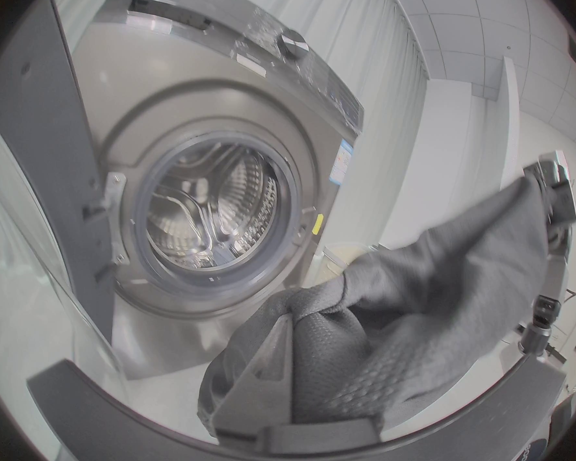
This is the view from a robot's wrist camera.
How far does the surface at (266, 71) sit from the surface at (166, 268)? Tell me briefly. Straight line: 374 millimeters.
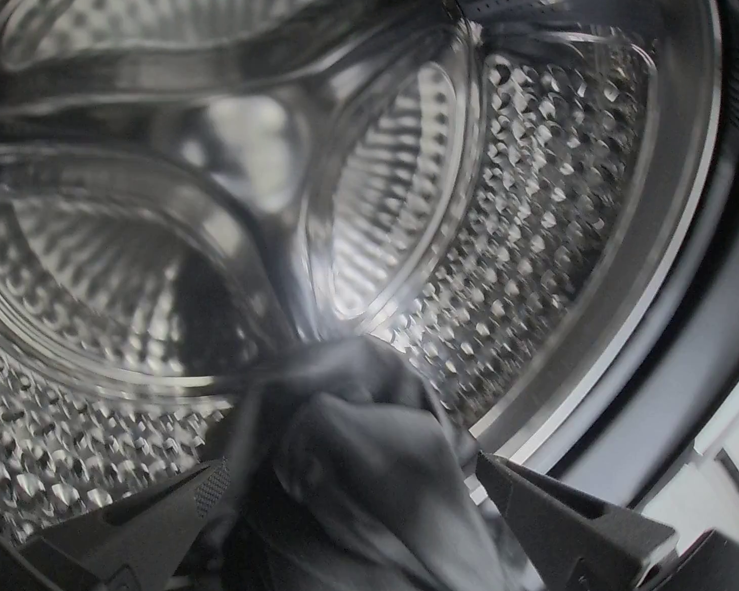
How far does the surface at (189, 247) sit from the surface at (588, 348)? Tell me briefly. Straight line: 273 millimeters.
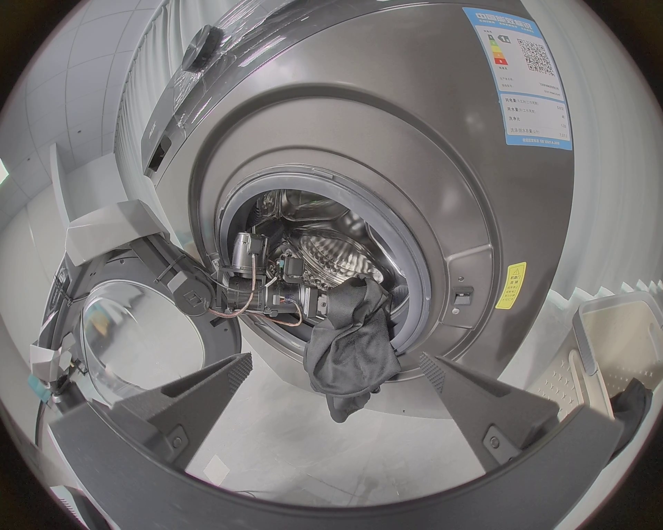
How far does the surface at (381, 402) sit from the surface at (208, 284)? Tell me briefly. Straight line: 450 millimeters.
